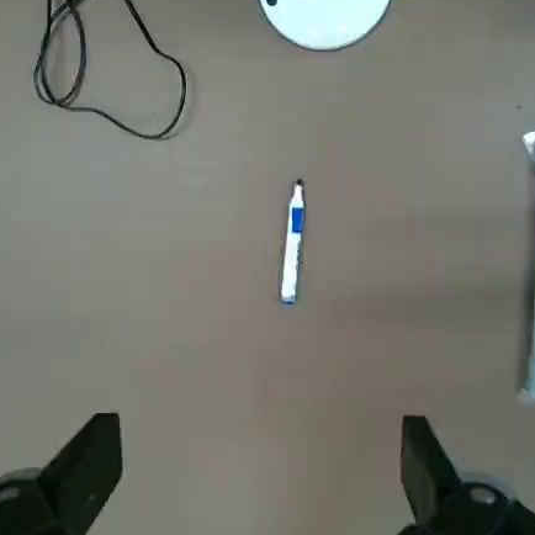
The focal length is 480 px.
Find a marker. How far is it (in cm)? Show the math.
Pixel: (296, 201)
Edges: (287, 304), (298, 180)
Apparent size = √((298 − 287)² + (304 − 180)²) = 124 px
Physical size ≈ 13.7 cm
Distance from the camera = focal length × physical size / apparent size = 480 × 13.7 / 124 = 53.0 cm
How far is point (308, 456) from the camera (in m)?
0.57
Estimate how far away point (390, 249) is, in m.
0.53
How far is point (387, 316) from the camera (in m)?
0.54
